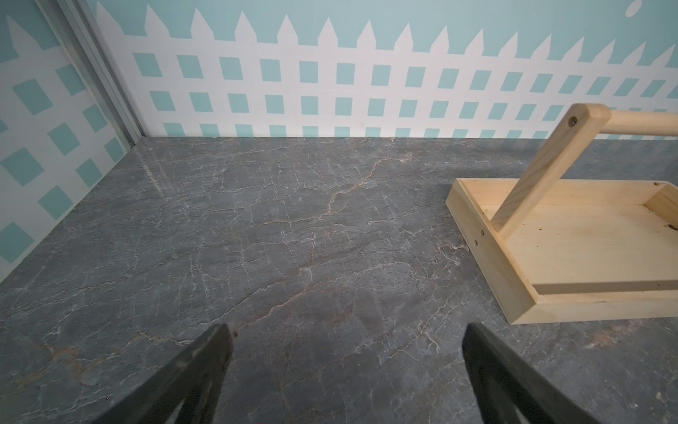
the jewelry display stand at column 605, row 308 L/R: right
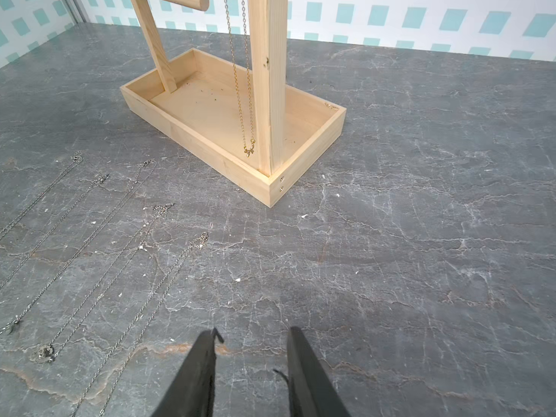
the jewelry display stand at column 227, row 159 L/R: left
